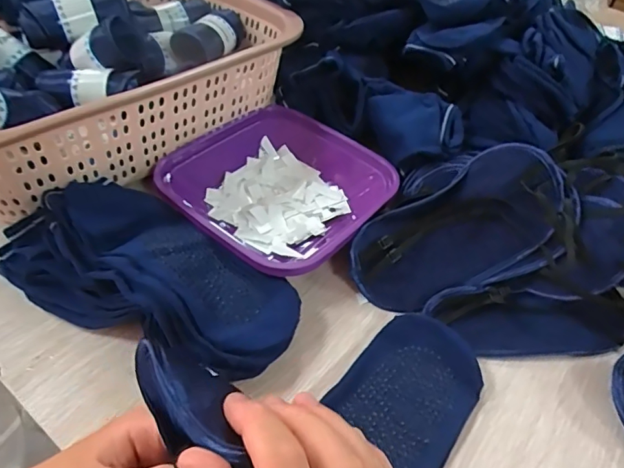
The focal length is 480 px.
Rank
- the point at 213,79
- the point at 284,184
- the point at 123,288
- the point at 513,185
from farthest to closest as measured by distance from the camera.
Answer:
1. the point at 284,184
2. the point at 213,79
3. the point at 513,185
4. the point at 123,288

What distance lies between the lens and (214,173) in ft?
1.601

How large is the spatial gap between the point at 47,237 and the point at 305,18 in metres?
0.352

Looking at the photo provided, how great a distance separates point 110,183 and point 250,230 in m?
0.130

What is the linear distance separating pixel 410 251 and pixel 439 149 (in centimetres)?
11.8

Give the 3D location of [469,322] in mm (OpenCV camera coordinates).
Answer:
(128, 71, 385)

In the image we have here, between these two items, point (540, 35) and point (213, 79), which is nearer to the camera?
point (213, 79)

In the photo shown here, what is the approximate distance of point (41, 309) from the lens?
0.372 meters

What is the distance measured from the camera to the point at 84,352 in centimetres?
35.5

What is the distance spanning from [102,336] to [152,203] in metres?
0.118

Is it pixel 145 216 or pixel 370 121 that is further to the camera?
pixel 370 121

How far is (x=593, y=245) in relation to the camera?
36.7cm

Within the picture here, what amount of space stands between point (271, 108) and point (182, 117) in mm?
116

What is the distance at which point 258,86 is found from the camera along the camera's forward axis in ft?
1.653

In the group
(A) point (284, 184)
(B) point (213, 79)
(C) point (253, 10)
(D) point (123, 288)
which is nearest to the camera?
(D) point (123, 288)

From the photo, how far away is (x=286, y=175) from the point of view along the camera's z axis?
504 mm

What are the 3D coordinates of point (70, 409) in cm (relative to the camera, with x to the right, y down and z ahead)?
(-16.4, 11.9, 32.4)

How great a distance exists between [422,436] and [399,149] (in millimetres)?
257

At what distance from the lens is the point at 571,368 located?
37.4cm

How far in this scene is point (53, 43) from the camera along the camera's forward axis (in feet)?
1.656

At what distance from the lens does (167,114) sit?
437 millimetres

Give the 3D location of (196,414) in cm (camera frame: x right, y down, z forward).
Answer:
(-4.5, 7.1, 18.7)

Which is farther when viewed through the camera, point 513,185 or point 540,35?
point 540,35
